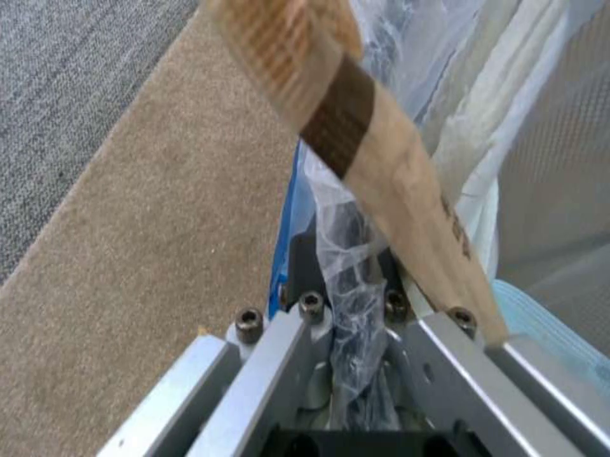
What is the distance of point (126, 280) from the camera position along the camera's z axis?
1.010 feet

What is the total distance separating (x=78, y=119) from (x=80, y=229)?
11.5 centimetres

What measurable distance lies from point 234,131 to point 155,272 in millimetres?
158

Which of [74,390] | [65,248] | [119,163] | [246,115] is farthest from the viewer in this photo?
[246,115]

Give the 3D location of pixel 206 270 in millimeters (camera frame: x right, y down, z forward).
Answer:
(-102, 30, 323)

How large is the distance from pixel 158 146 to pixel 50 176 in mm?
114

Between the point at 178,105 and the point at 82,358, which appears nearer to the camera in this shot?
the point at 82,358

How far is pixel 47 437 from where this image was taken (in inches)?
10.11

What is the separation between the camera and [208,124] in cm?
38.3

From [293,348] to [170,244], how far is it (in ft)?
0.920

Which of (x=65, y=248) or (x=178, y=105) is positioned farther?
(x=178, y=105)

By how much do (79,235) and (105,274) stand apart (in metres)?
0.045

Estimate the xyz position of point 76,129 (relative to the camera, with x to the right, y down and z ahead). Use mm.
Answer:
(-267, -90, 358)

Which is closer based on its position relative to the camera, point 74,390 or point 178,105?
point 74,390

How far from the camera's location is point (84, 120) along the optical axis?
1.191 ft

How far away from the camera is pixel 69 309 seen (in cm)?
29.1

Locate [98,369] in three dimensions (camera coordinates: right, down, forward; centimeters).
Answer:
(-18.8, 9.4, 27.9)

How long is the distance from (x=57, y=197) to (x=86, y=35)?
185 mm

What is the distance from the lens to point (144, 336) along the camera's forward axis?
11.55 inches

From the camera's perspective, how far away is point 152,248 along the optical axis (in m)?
0.322

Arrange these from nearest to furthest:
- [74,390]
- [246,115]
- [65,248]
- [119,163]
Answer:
[74,390]
[65,248]
[119,163]
[246,115]

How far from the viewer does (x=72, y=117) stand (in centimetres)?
36.2

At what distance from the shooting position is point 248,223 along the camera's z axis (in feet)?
1.139
